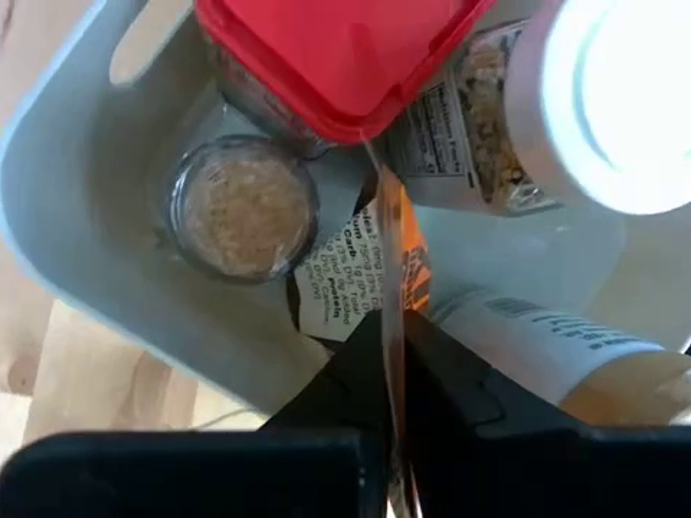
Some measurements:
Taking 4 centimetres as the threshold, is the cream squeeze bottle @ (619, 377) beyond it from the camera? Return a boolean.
true
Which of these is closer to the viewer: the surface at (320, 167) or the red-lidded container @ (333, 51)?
the red-lidded container @ (333, 51)
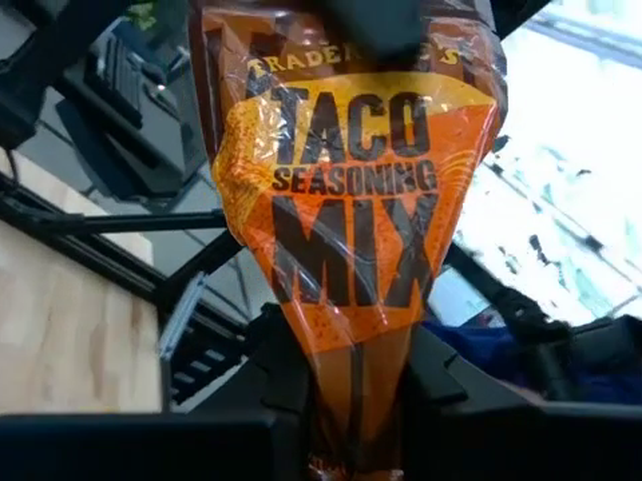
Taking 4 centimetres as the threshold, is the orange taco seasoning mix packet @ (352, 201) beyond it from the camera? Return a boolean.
true
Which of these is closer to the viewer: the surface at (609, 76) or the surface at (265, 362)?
the surface at (265, 362)
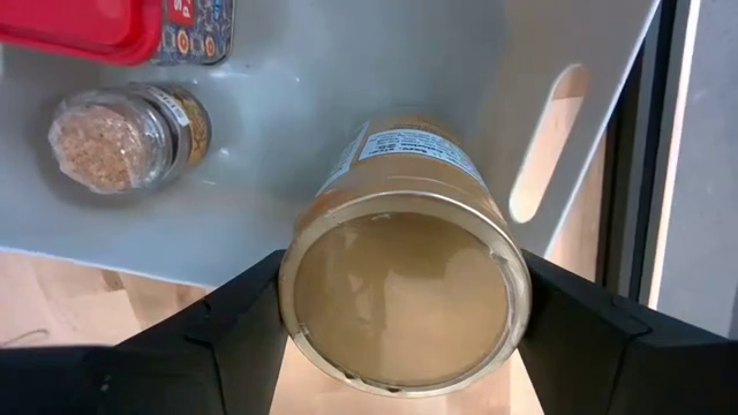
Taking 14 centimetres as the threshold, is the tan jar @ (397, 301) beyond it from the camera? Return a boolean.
false
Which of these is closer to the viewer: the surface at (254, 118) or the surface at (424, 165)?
the surface at (424, 165)
